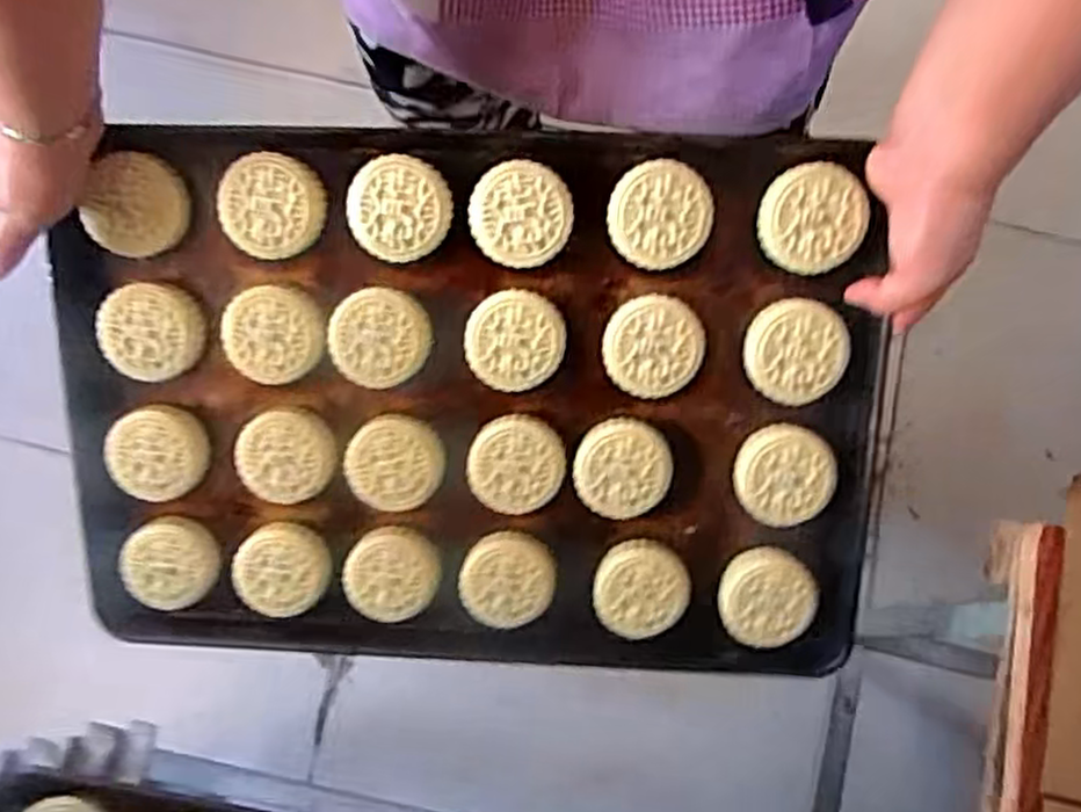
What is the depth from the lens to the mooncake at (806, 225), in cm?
59.0
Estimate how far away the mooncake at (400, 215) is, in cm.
60.8
